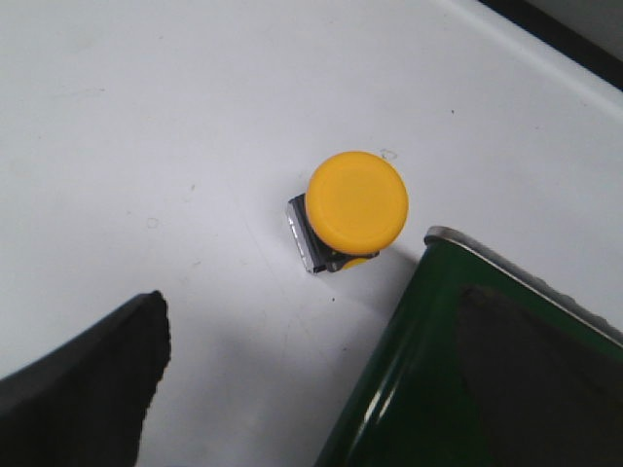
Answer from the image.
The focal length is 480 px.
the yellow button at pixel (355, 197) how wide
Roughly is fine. around 4 cm
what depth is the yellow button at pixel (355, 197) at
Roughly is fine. around 17 cm
